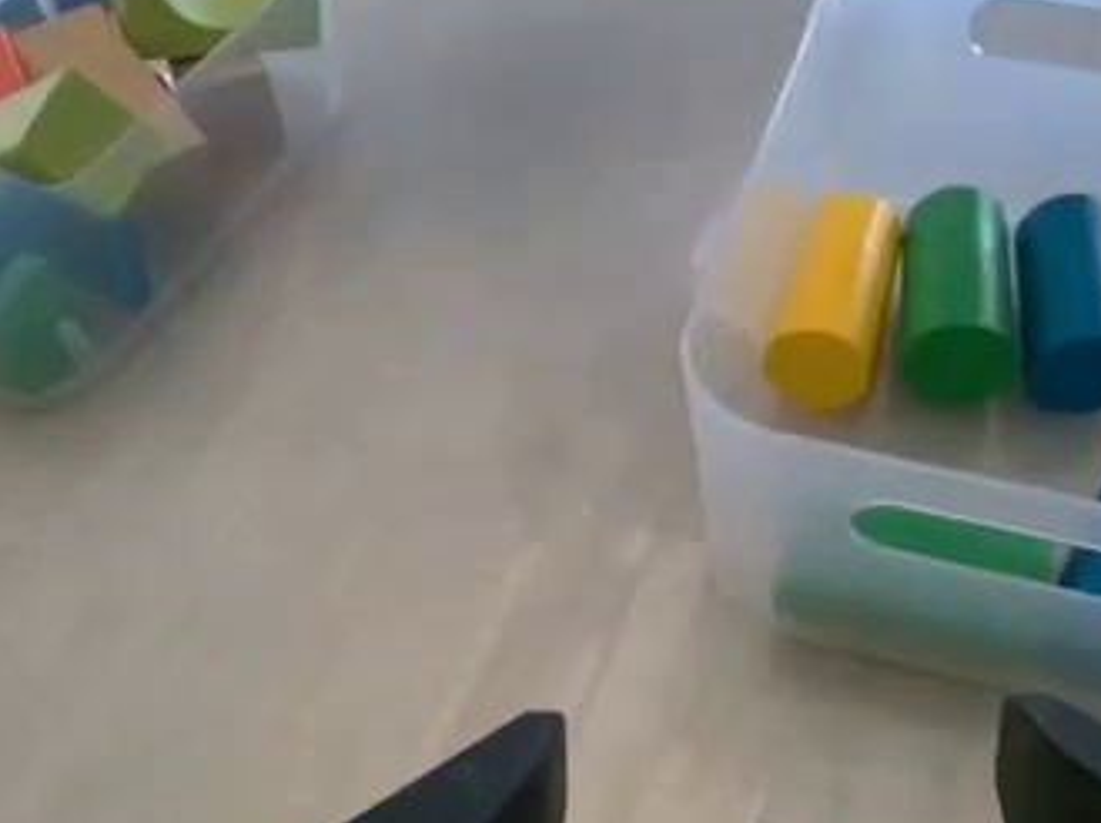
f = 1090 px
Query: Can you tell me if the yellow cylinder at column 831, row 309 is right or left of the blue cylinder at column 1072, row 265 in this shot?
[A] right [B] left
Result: B
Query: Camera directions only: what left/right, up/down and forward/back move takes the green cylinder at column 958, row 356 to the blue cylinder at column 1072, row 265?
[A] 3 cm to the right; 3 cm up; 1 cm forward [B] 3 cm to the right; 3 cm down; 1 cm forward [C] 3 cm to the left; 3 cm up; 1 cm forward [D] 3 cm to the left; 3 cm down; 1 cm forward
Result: A
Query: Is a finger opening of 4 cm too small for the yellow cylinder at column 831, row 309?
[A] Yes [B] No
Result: B
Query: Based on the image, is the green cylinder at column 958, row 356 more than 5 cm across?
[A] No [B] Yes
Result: A
